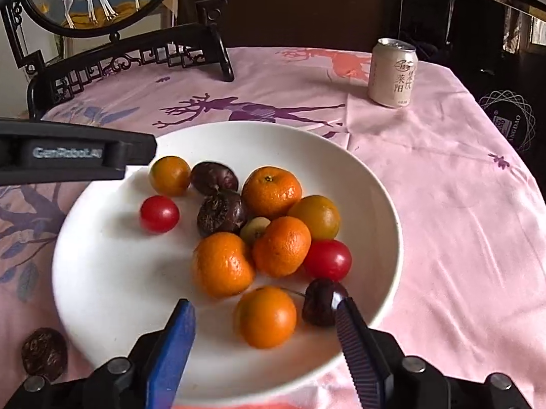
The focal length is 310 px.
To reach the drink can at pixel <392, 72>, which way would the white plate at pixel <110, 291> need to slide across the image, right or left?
right
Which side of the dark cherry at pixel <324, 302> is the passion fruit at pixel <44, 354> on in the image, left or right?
left
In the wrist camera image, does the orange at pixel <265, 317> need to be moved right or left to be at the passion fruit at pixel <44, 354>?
left
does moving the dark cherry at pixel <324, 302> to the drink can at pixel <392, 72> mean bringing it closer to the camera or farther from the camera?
farther
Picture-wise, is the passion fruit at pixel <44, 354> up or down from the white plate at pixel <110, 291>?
down
